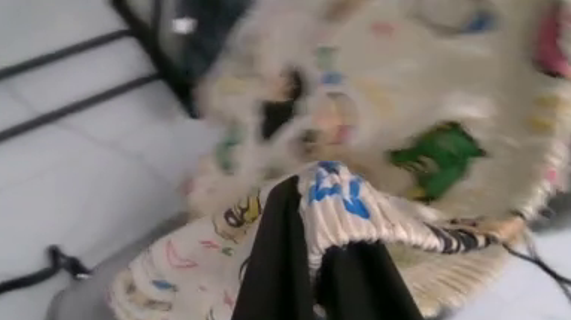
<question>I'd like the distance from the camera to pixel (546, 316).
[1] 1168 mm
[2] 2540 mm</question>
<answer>[1] 1168 mm</answer>
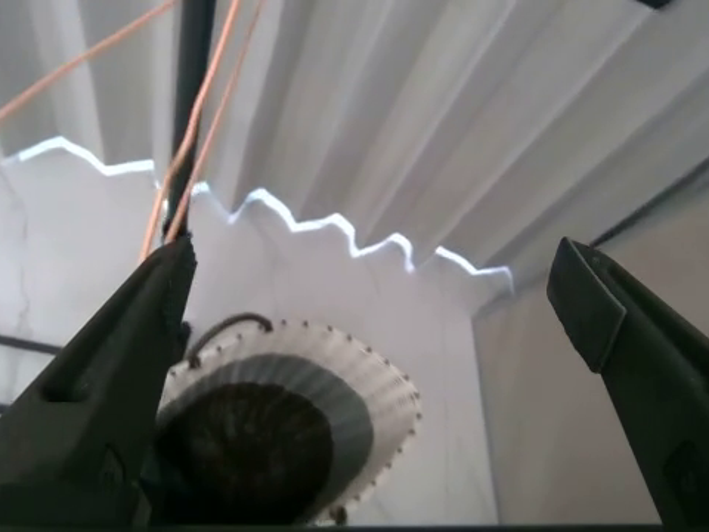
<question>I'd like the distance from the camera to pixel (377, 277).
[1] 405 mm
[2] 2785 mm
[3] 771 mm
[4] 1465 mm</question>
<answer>[4] 1465 mm</answer>
